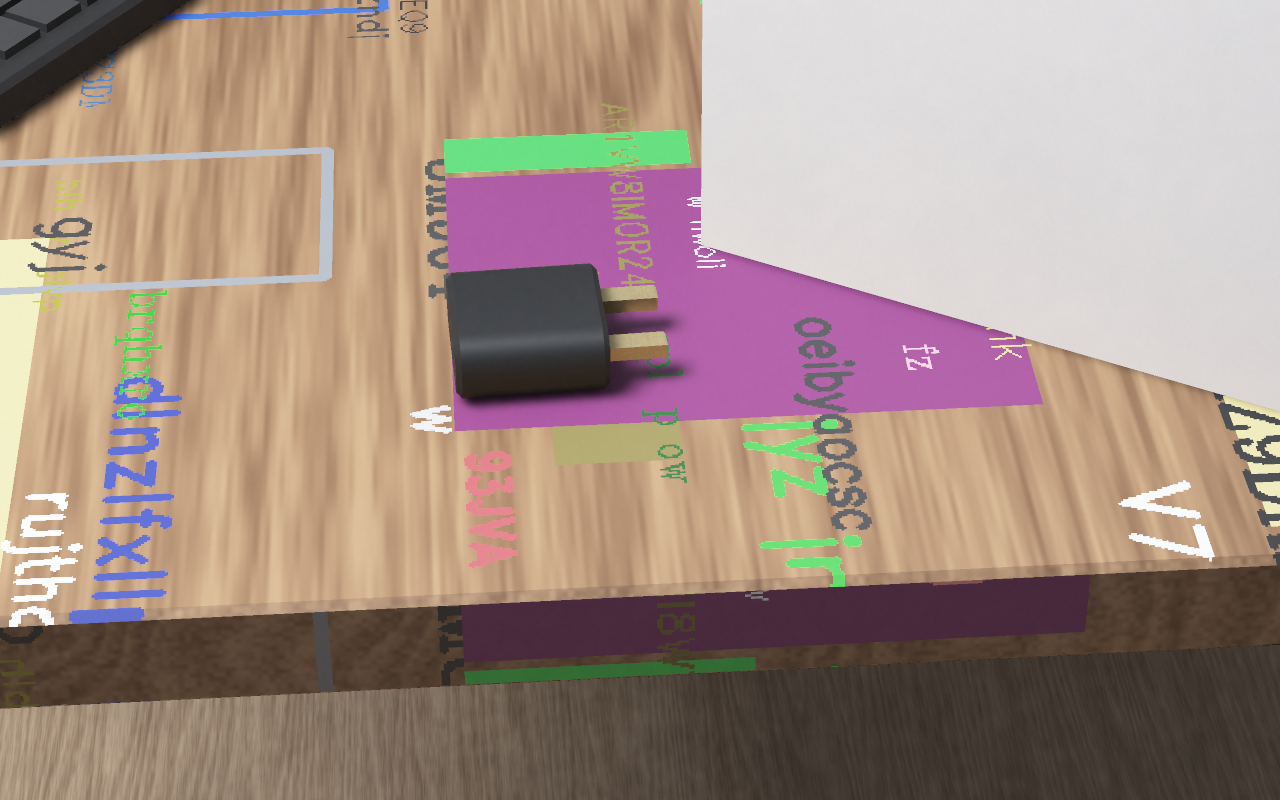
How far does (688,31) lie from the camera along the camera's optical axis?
0.984 m

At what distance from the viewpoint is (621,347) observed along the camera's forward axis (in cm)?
82.7

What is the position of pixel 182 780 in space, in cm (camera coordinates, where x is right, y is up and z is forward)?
(-25.7, -21.3, 178.1)

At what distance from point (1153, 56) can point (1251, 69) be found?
0.025 m

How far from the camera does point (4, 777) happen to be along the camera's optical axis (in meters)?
1.783

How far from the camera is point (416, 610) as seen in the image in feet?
2.504

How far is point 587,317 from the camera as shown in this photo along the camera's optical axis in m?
0.825

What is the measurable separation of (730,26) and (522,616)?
17.6cm

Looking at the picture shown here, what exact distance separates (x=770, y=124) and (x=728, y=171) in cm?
2.2

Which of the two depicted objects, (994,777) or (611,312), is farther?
(994,777)

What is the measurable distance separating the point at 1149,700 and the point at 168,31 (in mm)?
995

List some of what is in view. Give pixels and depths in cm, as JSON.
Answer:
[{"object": "charger", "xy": [541, 329], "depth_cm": 82.1}]

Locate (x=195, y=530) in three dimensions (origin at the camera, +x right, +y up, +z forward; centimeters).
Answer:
(-11.0, -3.2, 78.4)

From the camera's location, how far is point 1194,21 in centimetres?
77.1

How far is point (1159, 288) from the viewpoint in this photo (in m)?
0.818

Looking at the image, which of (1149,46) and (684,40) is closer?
(1149,46)

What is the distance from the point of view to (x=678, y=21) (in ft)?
3.246

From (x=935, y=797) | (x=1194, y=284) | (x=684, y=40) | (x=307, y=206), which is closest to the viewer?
(x=1194, y=284)
